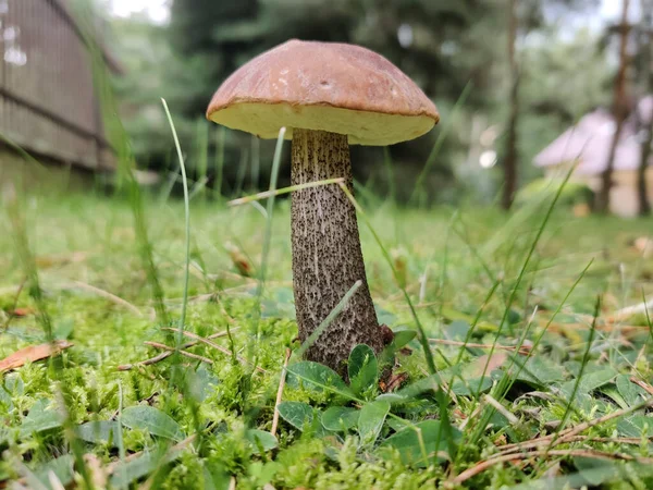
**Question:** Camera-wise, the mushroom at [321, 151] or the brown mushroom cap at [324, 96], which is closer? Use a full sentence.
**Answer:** Out of the mushroom at [321, 151] and the brown mushroom cap at [324, 96], closest to the camera is the brown mushroom cap.

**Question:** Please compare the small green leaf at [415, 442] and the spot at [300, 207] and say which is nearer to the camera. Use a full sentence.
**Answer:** Of the small green leaf at [415, 442] and the spot at [300, 207], the one in front from the camera's view is the small green leaf at [415, 442].

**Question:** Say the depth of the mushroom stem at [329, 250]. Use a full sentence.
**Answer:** Relative to the camera, the mushroom stem at [329, 250] sits at a depth of 0.237 m.

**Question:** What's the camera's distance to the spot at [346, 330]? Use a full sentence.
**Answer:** The spot at [346, 330] lies at roughly 0.233 m from the camera.

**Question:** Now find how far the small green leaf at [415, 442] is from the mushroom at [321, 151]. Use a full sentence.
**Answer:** The estimated distance from the small green leaf at [415, 442] to the mushroom at [321, 151] is 0.113 m.

